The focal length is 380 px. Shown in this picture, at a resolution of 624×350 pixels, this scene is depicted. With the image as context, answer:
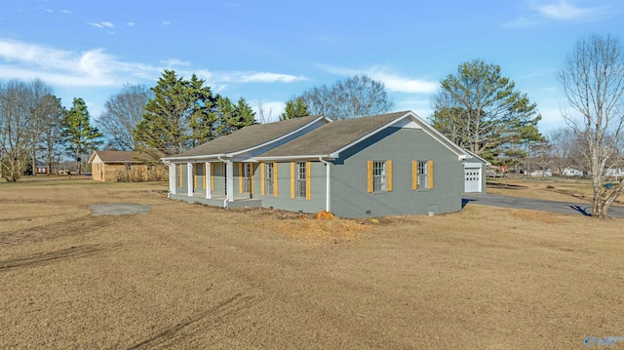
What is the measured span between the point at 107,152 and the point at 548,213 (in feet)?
160

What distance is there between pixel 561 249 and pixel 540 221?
5.80 meters

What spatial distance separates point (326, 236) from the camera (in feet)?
37.2

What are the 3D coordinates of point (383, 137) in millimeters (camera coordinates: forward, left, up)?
(16328, -3080, 1593)

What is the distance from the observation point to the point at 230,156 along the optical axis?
18.0m

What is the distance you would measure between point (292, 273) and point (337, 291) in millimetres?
1306

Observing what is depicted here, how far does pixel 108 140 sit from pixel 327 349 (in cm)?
7187

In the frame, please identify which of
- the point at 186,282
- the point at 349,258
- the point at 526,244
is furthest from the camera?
the point at 526,244

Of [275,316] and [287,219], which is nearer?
[275,316]

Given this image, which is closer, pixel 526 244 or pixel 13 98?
pixel 526 244

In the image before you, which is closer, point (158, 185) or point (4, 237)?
point (4, 237)

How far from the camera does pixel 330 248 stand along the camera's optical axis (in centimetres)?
983

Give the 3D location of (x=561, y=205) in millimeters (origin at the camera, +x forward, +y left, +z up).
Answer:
(21766, -14274, -1732)

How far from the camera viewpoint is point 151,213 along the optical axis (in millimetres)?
16266

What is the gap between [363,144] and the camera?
15.7 m

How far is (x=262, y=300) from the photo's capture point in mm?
5824

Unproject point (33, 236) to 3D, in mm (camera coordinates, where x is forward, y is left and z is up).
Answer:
(10961, 8032, -1772)

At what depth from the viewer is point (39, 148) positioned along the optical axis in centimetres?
6206

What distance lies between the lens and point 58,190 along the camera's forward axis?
1227 inches

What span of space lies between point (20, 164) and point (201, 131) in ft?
101

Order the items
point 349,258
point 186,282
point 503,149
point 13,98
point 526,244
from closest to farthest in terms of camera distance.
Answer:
point 186,282
point 349,258
point 526,244
point 503,149
point 13,98

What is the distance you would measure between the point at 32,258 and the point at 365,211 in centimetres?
1116

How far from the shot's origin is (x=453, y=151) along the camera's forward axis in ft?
61.9
